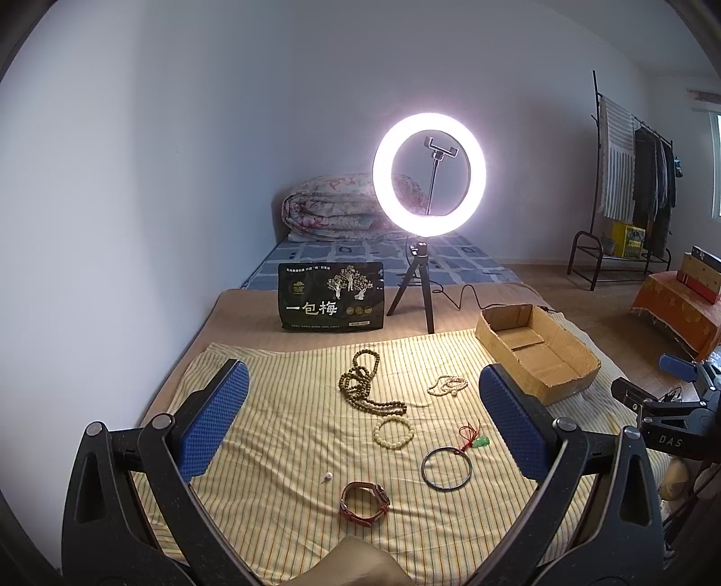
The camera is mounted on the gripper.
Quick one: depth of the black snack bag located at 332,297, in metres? Roughly 0.606 metres from the viewpoint.
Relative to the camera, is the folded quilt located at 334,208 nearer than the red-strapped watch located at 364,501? no
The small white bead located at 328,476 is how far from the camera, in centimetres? About 29.5 centimetres.
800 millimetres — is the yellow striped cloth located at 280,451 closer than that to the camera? yes
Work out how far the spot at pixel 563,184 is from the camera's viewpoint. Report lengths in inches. Close to 67.4 inches.
